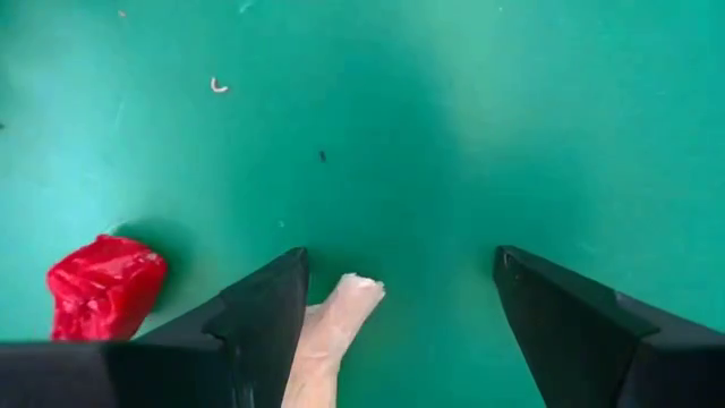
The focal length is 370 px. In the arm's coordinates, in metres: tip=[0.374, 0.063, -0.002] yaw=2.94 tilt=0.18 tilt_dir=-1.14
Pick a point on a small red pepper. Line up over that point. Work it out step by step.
Small red pepper: pixel (102, 287)
Going straight down, the gripper lands at: (396, 264)
Gap right in the picture ≈ -0.077 m
Gap up in the picture ≈ -0.002 m
Picture right, in the arm's axes = (cos(yaw), sin(yaw)) = (cos(2.94), sin(2.94)) = (-0.980, 0.200)
Picture up, in the arm's axes = (-sin(yaw), cos(yaw)) = (-0.200, -0.980)
Move = gap right × picture right + gap up × picture up = -0.077 × (-0.980, 0.200) + (-0.002) × (-0.200, -0.980) = (0.076, -0.013) m
Target = tip + move = (0.374, 0.063) + (0.076, -0.013) = (0.450, 0.050) m
Distance to move = √(0.076² + (-0.013)²) = 0.077 m
Lined up to begin with (within 0.02 m)? 0.077 ≥ 0.02, so no
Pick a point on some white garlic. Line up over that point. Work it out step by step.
White garlic: pixel (335, 323)
Going straight down, the gripper lands at: (396, 264)
Gap right in the picture ≈ -0.018 m
Gap up in the picture ≈ -0.019 m
Picture right, in the arm's axes = (cos(yaw), sin(yaw)) = (cos(2.94), sin(2.94)) = (-0.980, 0.200)
Picture up, in the arm's axes = (-sin(yaw), cos(yaw)) = (-0.200, -0.980)
Move = gap right × picture right + gap up × picture up = -0.018 × (-0.980, 0.200) + (-0.019) × (-0.200, -0.980) = (0.021, 0.015) m
Target = tip + move = (0.374, 0.063) + (0.021, 0.015) = (0.395, 0.078) m
Distance to move = √(0.021² + 0.015²) = 0.026 m
Lined up to begin with (within 0.02 m)? 0.026 ≥ 0.02, so no
